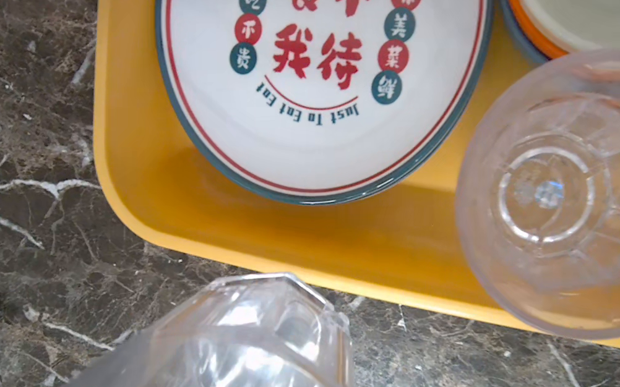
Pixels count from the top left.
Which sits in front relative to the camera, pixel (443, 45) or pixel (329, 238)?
Pixel (443, 45).

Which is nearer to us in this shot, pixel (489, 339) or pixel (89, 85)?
Pixel (489, 339).

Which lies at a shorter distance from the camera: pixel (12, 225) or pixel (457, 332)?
Pixel (457, 332).

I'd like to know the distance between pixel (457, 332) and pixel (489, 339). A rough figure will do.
0.02 m.

